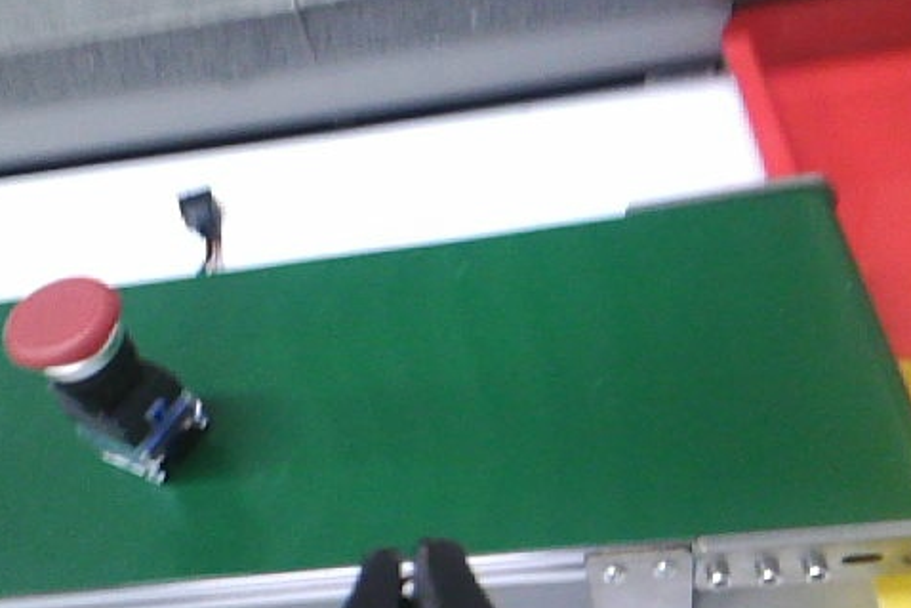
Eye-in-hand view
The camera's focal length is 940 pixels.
If a spotlight crossed the photo starting at the right edge, would it light the red button near (63, 323) before or after lighting the centre?
A: before B: after
Answer: B: after
Suppose a half-photo thumbnail must include the red button near (63, 323). Which half, right or left, should it show?
A: left B: right
Answer: A: left
